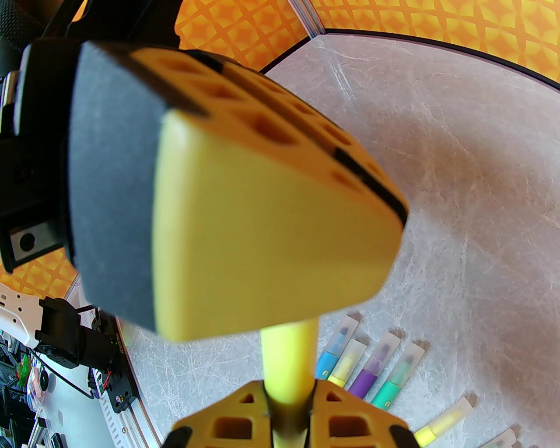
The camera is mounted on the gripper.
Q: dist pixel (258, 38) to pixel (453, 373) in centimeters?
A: about 71.4 centimeters
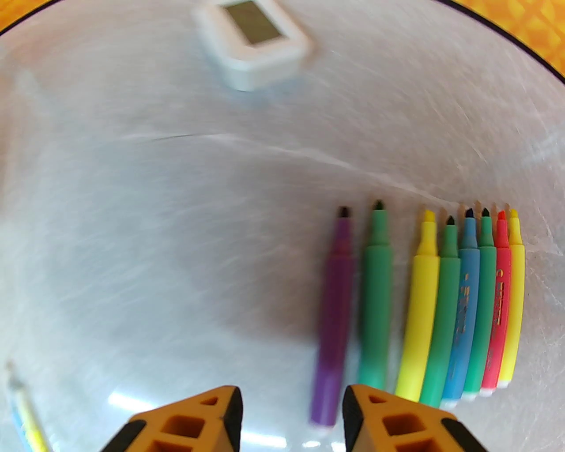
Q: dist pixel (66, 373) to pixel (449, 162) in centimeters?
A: about 29.3 centimeters
